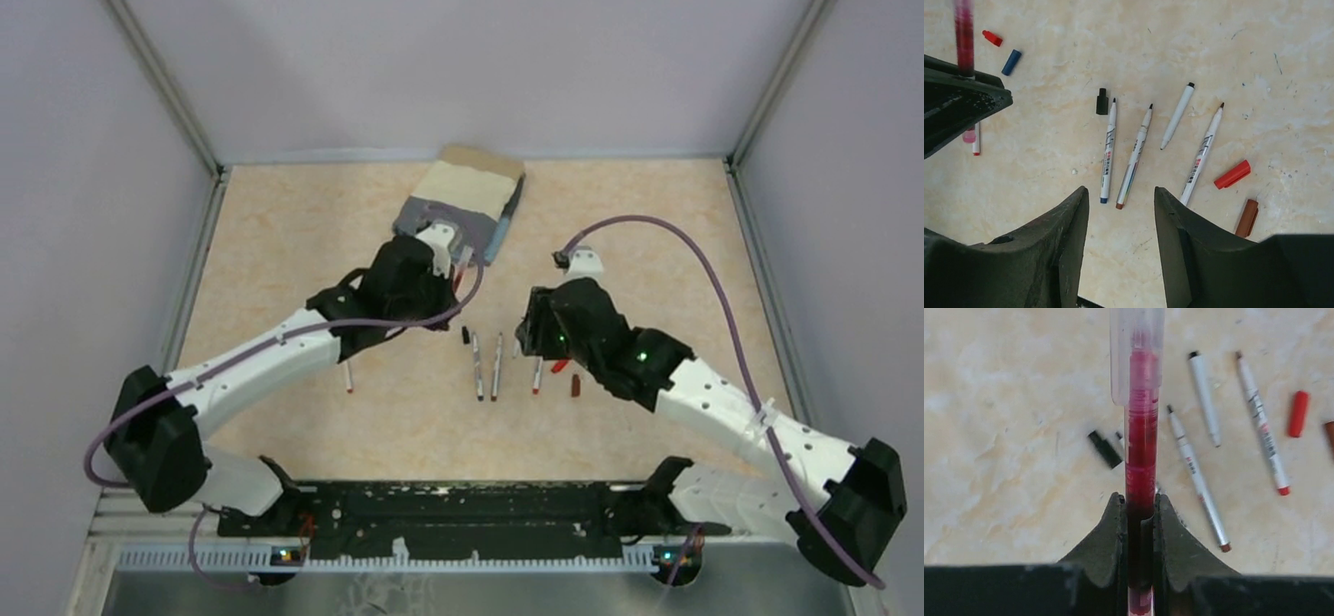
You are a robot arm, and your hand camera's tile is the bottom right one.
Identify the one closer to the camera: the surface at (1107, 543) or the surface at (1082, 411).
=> the surface at (1107, 543)
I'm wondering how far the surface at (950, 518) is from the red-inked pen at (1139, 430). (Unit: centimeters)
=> about 23.0 centimetres
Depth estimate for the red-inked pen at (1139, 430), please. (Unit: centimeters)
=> about 10.0 centimetres
